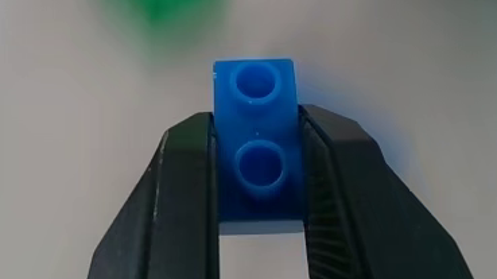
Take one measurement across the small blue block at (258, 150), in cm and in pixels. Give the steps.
Physical size ≈ 3.0 cm
Endpoints: (254, 60), (262, 221)
Size in pixels = √((262 − 254)² + (221 − 60)²) = 161 px
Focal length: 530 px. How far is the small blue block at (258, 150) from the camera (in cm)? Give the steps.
Depth = focal length × physical size ÷ size in pixels = 530 × 3.0 ÷ 161 = 9.9 cm
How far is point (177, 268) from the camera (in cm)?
6.0
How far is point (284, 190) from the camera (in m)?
0.09
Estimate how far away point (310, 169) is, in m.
0.08
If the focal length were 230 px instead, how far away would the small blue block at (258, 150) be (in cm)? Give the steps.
Depth = focal length × physical size ÷ size in pixels = 230 × 3.0 ÷ 161 = 4.3 cm
